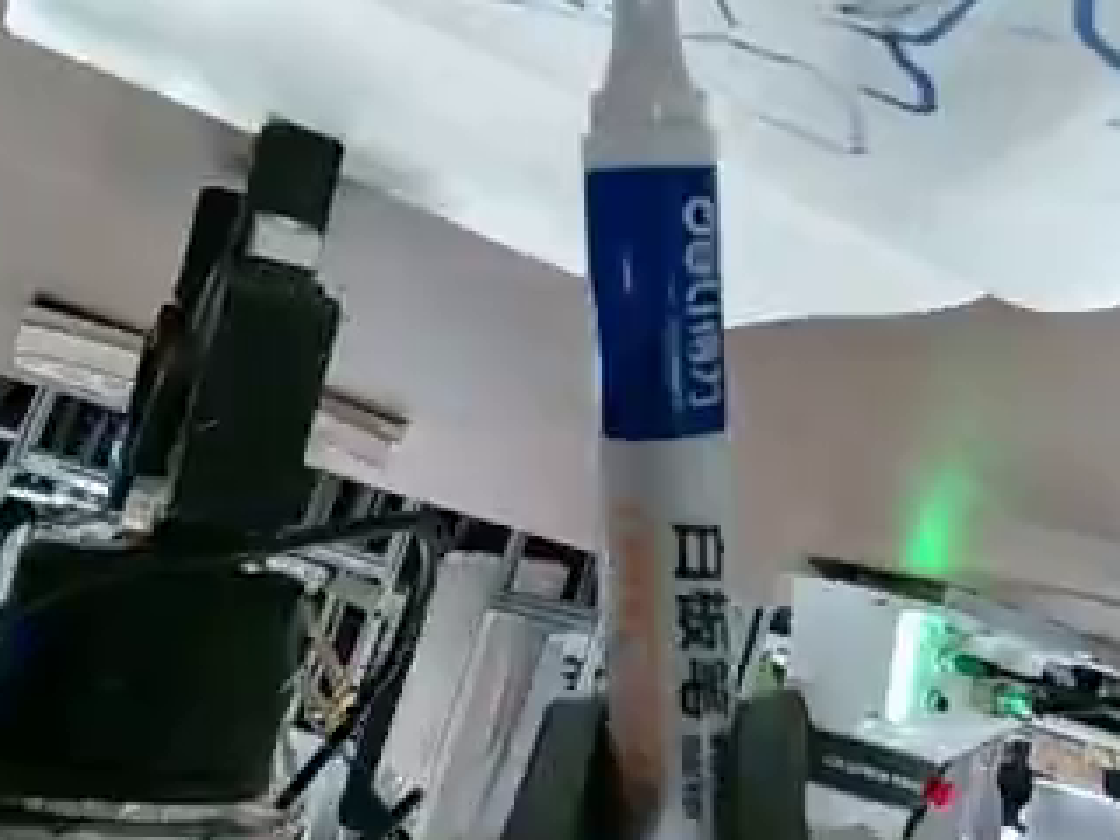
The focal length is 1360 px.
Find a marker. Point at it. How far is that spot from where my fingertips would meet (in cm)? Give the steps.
Where the fingertips would meet: at (682, 754), depth: about 15.6 cm
Marker: at (649, 152), depth: about 13.4 cm
Ahead = object depth - fingertip depth = 13.4 - 15.6 = -2.2 cm
Right of the fingertips: about -0.2 cm
Down from the fingertips: about -6.7 cm
Total distance = sqrt(ahead^2 + right^2 + down^2) = sqrt((-2.2)^2 + (-0.2)^2 + (-6.7)^2) = 7.1 cm
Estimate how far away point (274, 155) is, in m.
0.34
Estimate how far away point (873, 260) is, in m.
0.30
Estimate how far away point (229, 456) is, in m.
0.32
